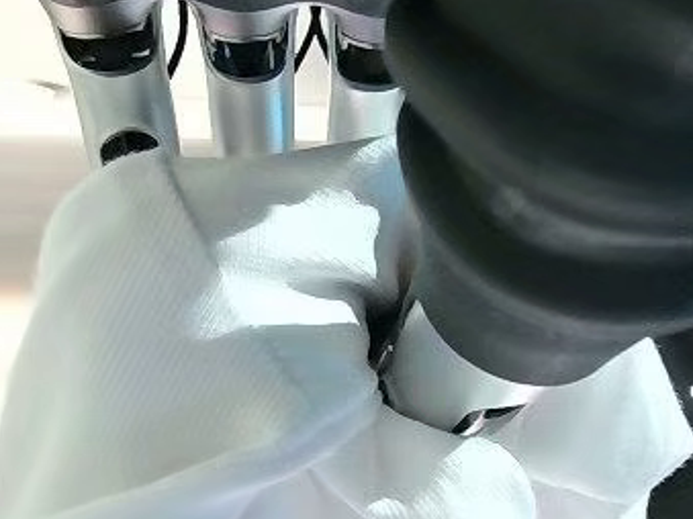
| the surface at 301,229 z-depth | 8.7 centimetres |
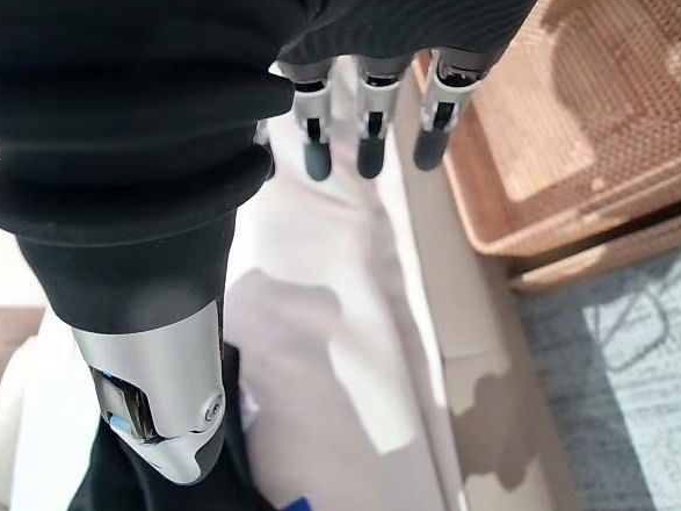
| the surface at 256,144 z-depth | 7.0 centimetres |
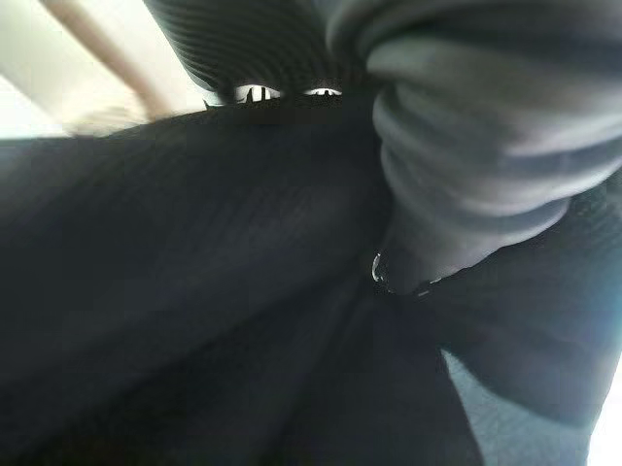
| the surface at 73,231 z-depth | 5.4 centimetres |
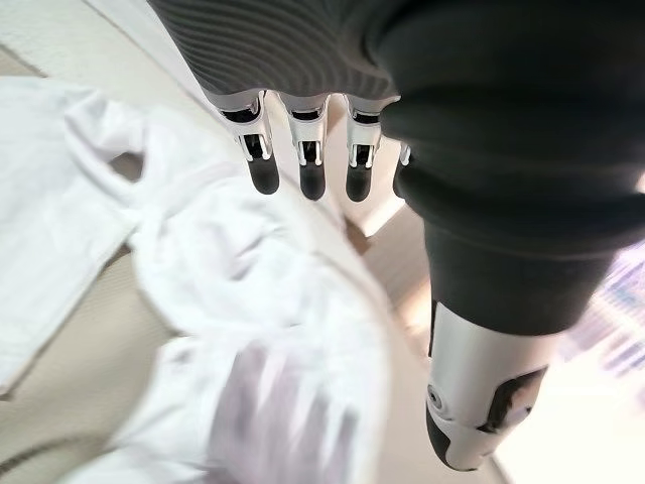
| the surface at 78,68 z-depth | 30.3 centimetres |
